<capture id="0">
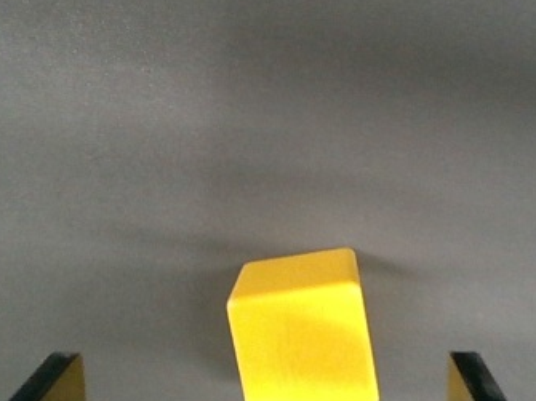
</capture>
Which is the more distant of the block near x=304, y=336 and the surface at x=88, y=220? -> The surface at x=88, y=220.
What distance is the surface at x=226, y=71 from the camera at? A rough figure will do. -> 0.26 m.
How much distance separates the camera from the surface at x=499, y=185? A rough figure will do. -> 0.26 m.
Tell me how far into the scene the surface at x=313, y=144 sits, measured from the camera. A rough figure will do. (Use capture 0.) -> 0.27 m.
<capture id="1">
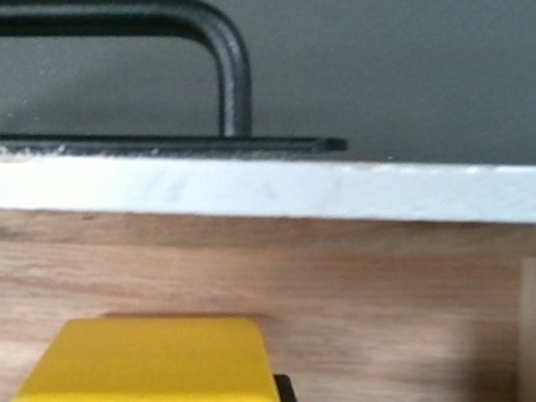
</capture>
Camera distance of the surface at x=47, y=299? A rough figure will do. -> 0.16 m.
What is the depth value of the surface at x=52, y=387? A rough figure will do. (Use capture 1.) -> 0.11 m.
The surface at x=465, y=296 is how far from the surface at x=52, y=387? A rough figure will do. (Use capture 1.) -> 0.11 m.
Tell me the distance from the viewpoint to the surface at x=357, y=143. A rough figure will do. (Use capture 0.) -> 0.26 m.
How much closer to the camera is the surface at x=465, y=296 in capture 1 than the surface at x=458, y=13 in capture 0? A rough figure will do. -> 0.08 m.
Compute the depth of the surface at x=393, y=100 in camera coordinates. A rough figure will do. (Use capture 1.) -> 0.28 m.
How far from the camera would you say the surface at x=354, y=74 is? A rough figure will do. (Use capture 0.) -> 0.26 m.
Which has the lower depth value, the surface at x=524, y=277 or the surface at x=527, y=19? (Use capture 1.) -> The surface at x=524, y=277.
